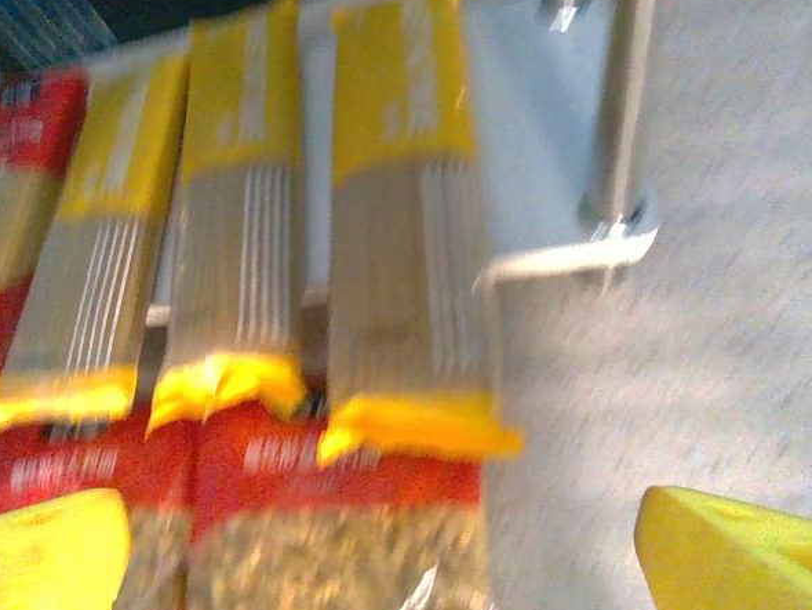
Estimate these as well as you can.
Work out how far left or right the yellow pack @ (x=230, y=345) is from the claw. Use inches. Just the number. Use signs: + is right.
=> -2.8
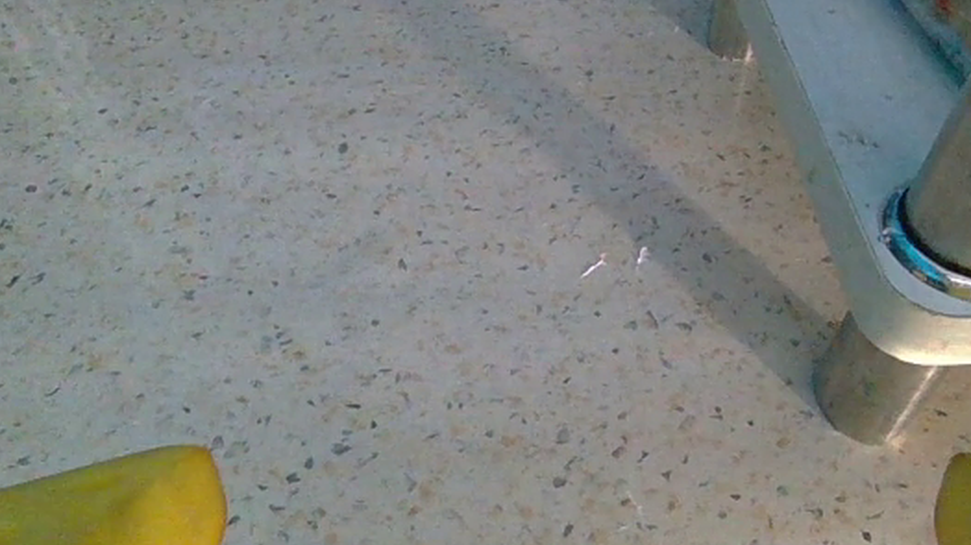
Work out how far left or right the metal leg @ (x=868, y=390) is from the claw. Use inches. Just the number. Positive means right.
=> +2.6
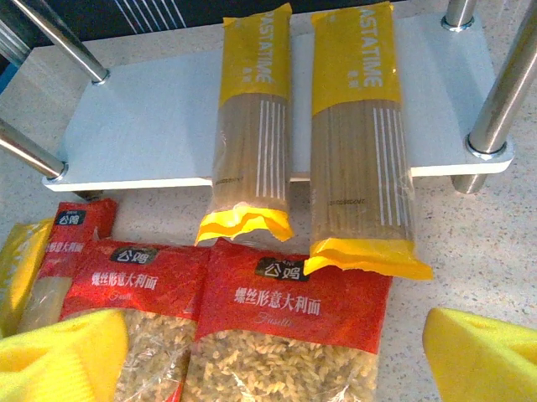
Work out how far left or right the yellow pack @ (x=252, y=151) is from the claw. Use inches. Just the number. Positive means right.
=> -0.7
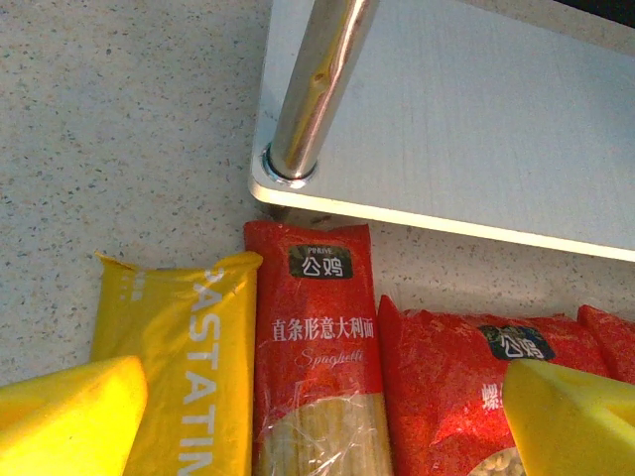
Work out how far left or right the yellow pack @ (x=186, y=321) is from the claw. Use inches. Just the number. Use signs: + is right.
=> -2.8
